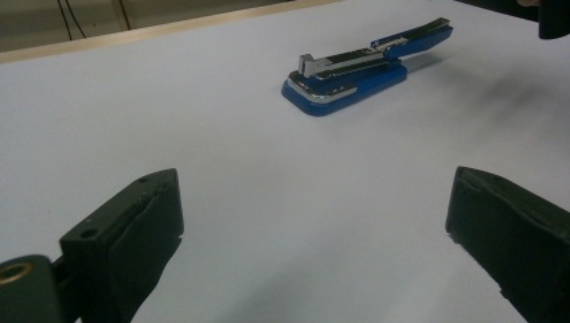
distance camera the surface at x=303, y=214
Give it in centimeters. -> 17.6cm
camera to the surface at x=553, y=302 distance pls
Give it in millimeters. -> 61mm
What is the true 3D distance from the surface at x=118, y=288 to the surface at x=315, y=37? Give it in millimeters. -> 379mm
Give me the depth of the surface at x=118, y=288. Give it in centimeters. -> 6.0cm
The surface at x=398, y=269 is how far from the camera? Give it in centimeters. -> 15.4cm
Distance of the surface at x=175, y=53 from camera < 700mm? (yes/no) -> yes
